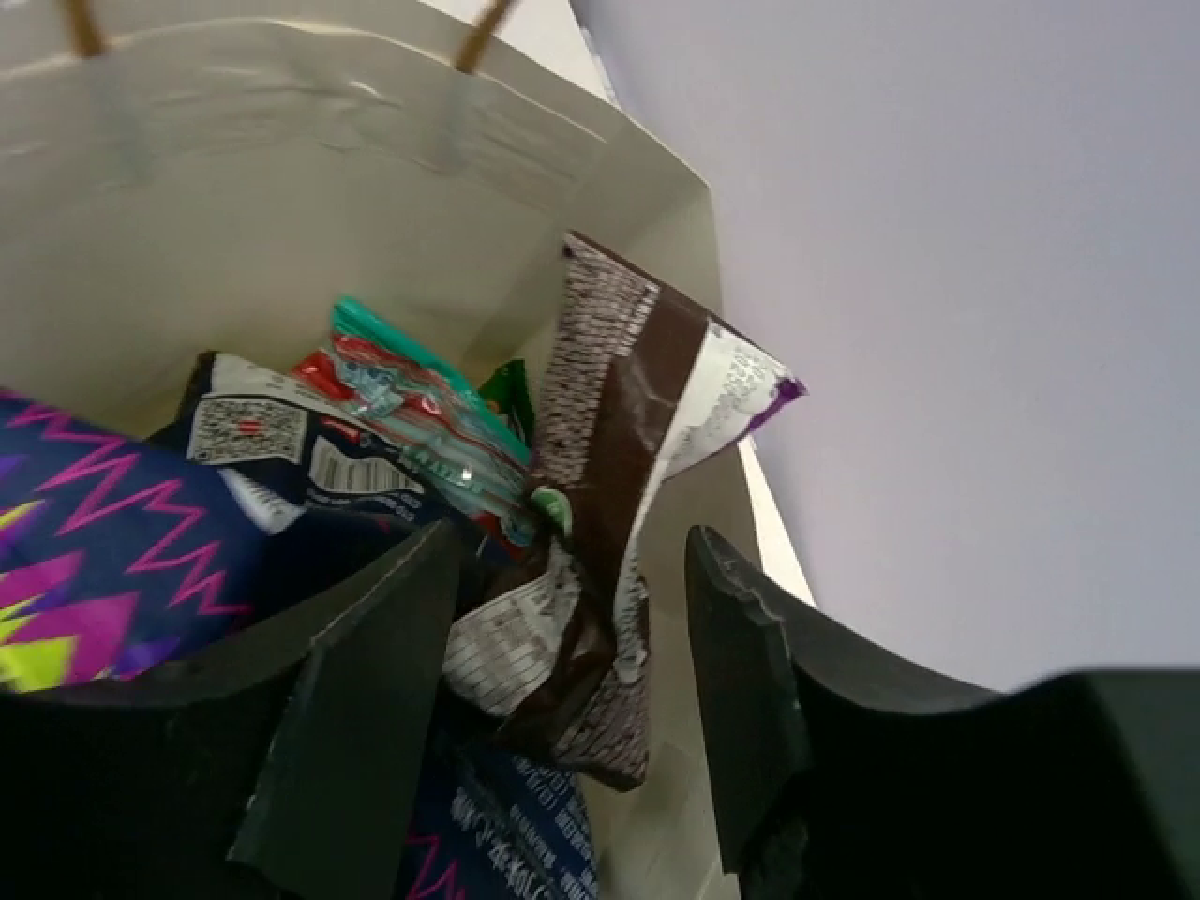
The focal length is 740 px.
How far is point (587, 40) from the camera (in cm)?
51.0
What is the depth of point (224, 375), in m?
0.246
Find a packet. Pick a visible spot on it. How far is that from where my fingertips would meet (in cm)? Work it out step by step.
Where the fingertips would meet: at (569, 543), depth ≈ 14.9 cm
Packet: at (657, 385), depth ≈ 12.9 cm
Ahead = object depth − fingertip depth = 12.9 − 14.9 = -2.0 cm
Right of the fingertips ≈ 1.6 cm
Down from the fingertips ≈ -3.0 cm
Total distance = √(ahead² + right² + down²) = √((-2.0)² + 1.6² + (-3.0)²) = 3.9 cm
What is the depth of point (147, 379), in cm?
24.4
